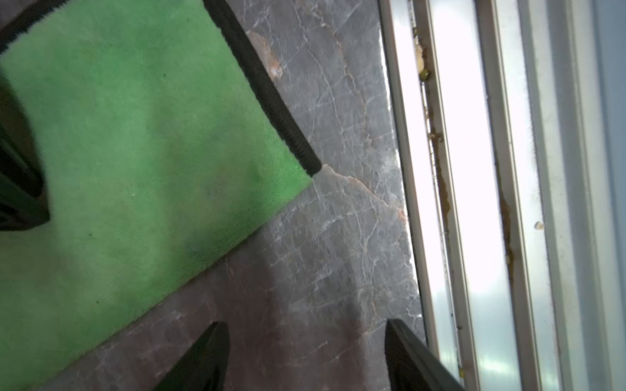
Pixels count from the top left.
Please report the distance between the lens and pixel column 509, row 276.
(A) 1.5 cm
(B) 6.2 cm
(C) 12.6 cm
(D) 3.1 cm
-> C
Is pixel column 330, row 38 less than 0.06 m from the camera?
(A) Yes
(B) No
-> B
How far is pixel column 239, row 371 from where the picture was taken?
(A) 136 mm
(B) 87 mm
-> A
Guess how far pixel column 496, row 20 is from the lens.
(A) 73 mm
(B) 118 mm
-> B
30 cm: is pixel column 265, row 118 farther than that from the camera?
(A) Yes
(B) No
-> B
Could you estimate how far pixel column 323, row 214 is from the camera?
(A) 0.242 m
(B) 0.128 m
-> B
